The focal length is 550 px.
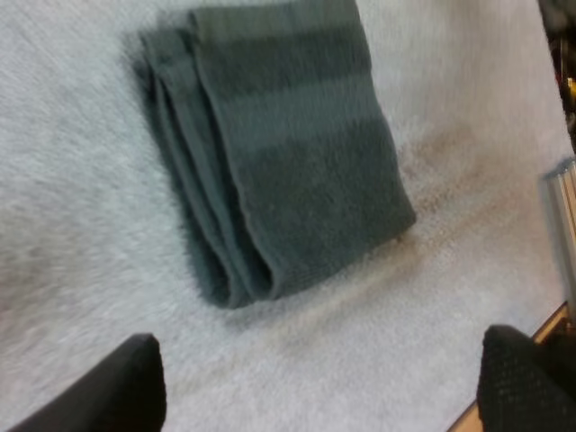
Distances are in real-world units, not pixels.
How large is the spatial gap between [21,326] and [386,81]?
26.7 cm

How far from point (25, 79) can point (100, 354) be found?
11.7cm

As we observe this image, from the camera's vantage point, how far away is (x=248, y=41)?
27.6 centimetres

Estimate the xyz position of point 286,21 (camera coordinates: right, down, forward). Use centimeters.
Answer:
(-0.7, -10.9, 29.3)

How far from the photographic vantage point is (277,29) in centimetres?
28.8

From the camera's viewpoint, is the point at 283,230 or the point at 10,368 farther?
the point at 283,230

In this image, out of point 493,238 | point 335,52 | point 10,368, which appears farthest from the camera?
point 493,238

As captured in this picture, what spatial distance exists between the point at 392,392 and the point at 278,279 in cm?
13.8

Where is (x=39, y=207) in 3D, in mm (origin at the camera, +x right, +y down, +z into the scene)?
(-105, -8, 223)

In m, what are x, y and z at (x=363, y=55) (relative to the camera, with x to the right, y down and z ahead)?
(0.038, -0.102, 0.329)

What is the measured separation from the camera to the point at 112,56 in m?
0.248

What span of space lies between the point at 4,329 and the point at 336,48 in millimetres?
218

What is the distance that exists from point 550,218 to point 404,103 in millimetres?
216

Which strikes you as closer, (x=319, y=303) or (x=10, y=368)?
(x=10, y=368)

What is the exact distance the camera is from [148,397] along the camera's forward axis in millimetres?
90

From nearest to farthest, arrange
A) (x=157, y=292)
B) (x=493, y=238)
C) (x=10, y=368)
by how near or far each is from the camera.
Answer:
(x=10, y=368) < (x=157, y=292) < (x=493, y=238)

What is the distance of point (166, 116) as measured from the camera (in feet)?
0.827

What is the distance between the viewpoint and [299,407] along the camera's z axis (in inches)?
11.94

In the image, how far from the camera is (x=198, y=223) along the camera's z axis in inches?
10.54

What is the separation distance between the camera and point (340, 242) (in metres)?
0.298

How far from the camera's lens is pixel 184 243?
263 mm

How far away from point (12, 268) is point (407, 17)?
0.306 metres

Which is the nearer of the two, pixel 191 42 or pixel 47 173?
pixel 47 173
